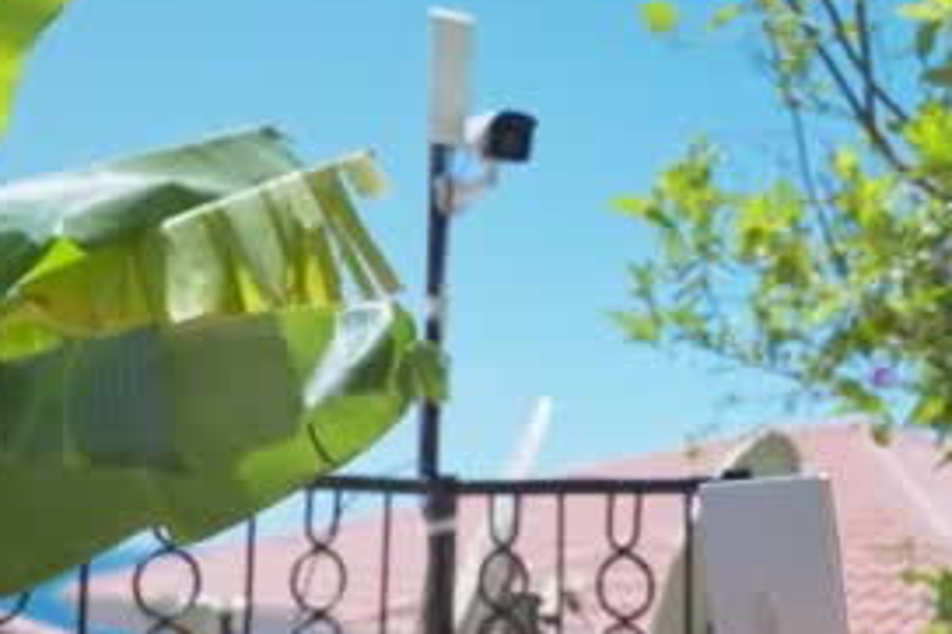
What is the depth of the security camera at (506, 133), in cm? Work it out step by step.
Opposite edges: (463, 136), (535, 136)
True size ≈ 25.3 cm
Size in pixels = 535 − 463 = 72 px
Focal length ≈ 1440 px
Depth = focal length × true size ÷ size in pixels = 1440 × 25.3 ÷ 72 = 506.0 cm
